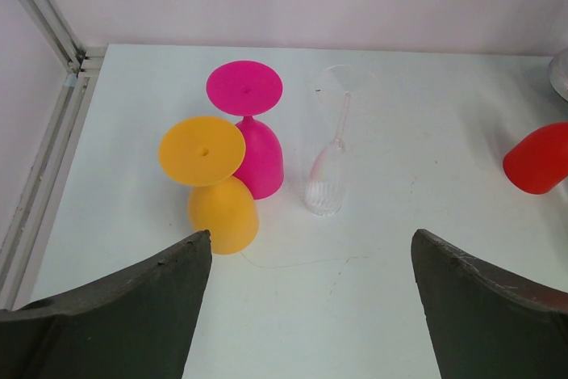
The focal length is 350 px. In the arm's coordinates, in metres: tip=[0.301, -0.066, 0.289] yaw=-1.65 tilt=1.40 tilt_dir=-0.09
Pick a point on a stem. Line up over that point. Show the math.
Stem: at (348, 94)
Going straight down, the gripper lands at: (292, 335)
Offset right in the picture ≈ 0.039 m
Offset up in the picture ≈ 0.172 m
Picture right, in the arm's axes = (cos(yaw), sin(yaw)) = (cos(-1.65), sin(-1.65)) = (-0.079, -0.997)
Picture up, in the arm's axes = (-sin(yaw), cos(yaw)) = (0.997, -0.079)
Move = offset right × picture right + offset up × picture up = 0.039 × (-0.079, -0.997) + 0.172 × (0.997, -0.079) = (0.168, -0.052) m
New position = tip + move = (0.301, -0.066) + (0.168, -0.052) = (0.469, -0.118) m
Length of the move = √(0.168² + (-0.052)²) = 0.176 m
Lined up already (within 0.02 m)? 0.176 ≥ 0.02, so no
